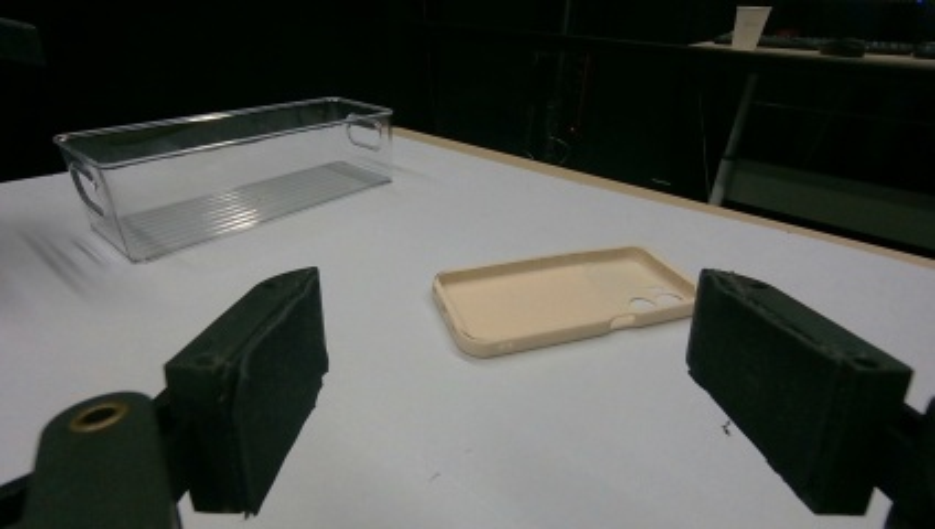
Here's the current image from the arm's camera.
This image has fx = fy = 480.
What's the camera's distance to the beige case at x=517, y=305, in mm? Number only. 310
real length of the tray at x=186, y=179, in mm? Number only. 257
